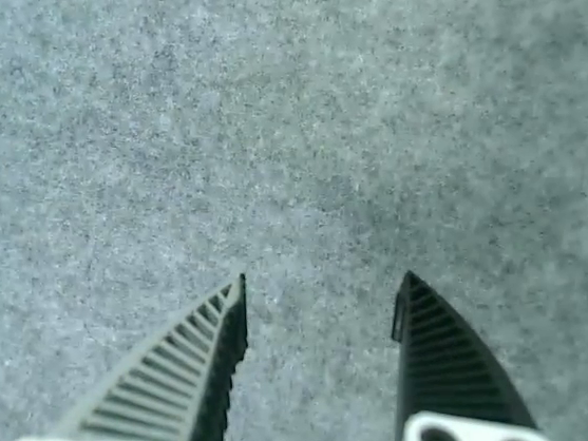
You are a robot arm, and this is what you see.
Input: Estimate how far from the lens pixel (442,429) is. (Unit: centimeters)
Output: Close to 7.2 centimeters.
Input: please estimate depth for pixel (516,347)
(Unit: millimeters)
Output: Pixel (516,347) sits about 189 millimeters away.
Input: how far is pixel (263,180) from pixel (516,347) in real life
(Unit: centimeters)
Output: I get 12.2 centimeters.
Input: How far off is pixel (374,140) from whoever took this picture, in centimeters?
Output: The depth is 19.1 centimeters.
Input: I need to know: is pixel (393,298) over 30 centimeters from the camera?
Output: Nope
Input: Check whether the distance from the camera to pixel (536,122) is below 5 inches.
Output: Nope
